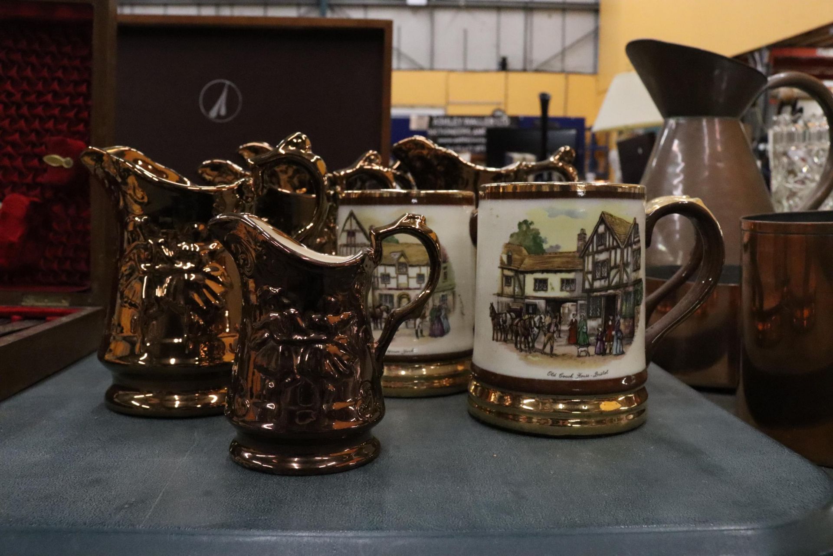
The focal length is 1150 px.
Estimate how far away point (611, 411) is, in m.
0.69
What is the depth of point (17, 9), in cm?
90.7
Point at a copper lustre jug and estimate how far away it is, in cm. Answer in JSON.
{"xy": [171, 284], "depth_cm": 71.0}
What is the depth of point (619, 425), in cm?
69.8
